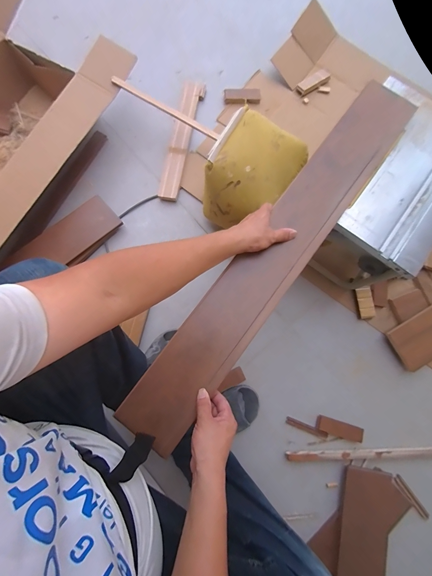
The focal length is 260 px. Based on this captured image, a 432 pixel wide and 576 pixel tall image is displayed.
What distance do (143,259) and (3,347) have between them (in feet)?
0.607

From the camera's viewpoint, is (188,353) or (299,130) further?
(299,130)

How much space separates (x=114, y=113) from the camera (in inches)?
37.94

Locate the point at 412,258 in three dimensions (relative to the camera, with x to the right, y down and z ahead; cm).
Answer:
(42.5, -6.4, 56.6)

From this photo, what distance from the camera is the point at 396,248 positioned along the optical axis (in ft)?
1.878

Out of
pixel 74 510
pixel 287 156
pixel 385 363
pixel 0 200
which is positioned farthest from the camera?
pixel 385 363

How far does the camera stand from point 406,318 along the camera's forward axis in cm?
81.0

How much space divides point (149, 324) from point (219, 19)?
1211 mm

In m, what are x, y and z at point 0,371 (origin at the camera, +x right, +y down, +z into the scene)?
(-0.190, 0.074, 0.231)

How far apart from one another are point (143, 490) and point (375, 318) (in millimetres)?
791

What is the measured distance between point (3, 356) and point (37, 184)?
68.0cm

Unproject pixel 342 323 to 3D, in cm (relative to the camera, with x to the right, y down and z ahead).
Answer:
(39.2, 11.1, 81.4)

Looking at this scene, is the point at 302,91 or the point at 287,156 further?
the point at 302,91

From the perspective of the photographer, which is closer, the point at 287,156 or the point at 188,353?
the point at 188,353

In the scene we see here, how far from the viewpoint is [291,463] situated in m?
0.746

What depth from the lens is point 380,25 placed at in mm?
1154

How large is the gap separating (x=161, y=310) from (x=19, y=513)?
0.626 m

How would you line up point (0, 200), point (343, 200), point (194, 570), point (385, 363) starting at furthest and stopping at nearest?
point (385, 363)
point (0, 200)
point (343, 200)
point (194, 570)

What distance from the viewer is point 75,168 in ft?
2.925

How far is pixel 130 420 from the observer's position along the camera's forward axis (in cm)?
47.5

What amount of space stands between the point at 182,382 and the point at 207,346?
0.080 metres

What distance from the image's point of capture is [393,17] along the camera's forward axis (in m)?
1.152

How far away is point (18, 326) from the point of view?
0.788 ft
